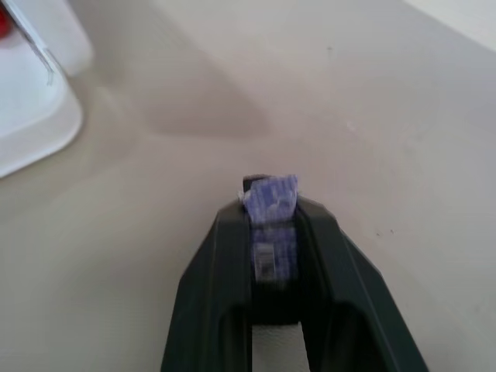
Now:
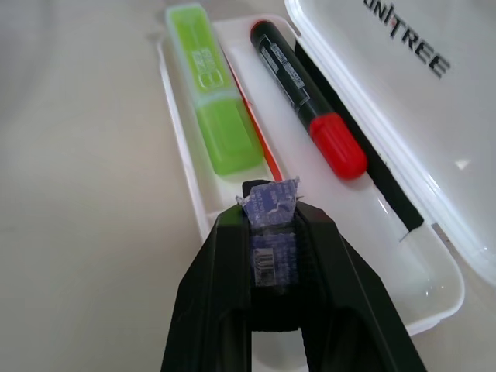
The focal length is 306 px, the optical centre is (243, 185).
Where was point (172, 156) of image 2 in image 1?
out of view
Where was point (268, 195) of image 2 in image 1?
moved
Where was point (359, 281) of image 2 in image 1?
on the gripper
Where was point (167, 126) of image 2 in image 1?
out of view
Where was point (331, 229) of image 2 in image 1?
on the gripper
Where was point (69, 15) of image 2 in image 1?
out of view
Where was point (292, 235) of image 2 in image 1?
on the gripper
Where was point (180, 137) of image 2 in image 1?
out of view
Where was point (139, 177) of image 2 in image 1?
out of view
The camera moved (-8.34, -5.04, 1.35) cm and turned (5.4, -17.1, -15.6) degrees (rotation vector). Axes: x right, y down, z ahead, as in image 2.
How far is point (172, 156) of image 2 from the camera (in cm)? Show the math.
Same point in image 1: out of view, so can't triangulate
Depth ≈ 16.0 cm
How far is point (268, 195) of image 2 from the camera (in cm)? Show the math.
Same point in image 1: it moved, so can't triangulate
Depth ≈ 8.3 cm
